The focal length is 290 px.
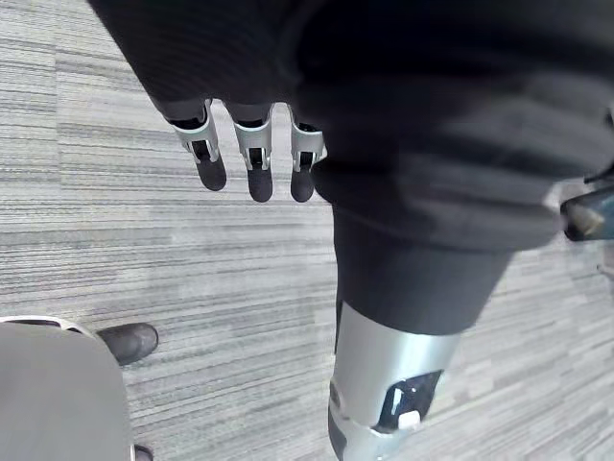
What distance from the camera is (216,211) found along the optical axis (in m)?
0.577

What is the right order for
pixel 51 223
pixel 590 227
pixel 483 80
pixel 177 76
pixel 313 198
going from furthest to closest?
pixel 590 227 → pixel 313 198 → pixel 51 223 → pixel 177 76 → pixel 483 80

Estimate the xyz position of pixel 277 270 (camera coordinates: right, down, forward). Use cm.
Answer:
(-7.6, 6.6, 61.5)

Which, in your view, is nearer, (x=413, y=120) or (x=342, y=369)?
(x=413, y=120)

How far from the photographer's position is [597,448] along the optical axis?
3.485 ft

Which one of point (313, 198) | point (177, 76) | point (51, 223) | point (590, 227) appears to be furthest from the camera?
point (590, 227)

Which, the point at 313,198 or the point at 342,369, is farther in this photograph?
the point at 313,198

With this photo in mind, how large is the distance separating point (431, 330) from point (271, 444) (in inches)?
24.58

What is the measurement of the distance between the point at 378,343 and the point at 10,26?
2.487 feet

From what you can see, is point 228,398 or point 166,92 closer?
point 166,92

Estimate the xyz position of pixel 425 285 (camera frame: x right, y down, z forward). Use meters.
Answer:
(0.025, 0.010, 0.065)

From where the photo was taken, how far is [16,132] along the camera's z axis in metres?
0.459

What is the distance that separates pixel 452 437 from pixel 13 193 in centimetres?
106.5

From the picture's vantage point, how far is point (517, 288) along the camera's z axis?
3.226 ft

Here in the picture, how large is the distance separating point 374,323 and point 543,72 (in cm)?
5.8

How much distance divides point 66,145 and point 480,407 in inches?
44.84

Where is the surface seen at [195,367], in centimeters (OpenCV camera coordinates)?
(-21.3, 23.1, 52.6)

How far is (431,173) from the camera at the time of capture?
5.4 cm

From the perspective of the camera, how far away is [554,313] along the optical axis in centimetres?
105.9

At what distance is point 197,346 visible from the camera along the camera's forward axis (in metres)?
0.531

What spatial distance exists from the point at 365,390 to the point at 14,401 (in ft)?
0.705

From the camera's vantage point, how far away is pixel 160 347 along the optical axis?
0.508 metres

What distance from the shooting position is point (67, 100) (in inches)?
19.46
